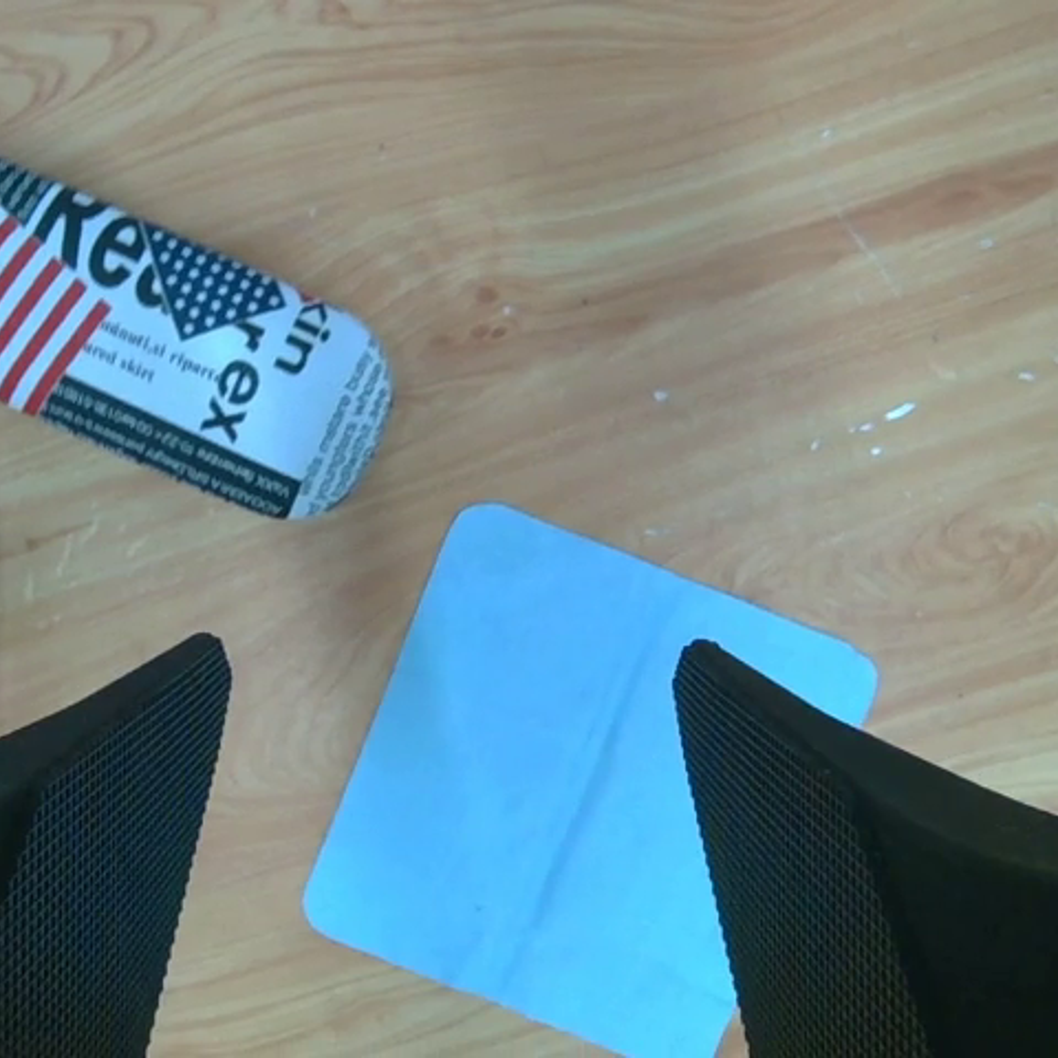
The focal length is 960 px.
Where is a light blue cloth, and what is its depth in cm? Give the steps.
Pixel: (512, 880)
Endpoints: (505, 1003), (676, 576)
Size in pixels = √((676 − 505)² + (1003 − 576)²) = 460 px
Physical size ≈ 14.0 cm
Depth = focal length × physical size / size in pixels = 960 × 14.0 / 460 = 29.2 cm
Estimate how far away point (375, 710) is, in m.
0.285
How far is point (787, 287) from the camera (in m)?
0.276
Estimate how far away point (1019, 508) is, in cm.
27.8
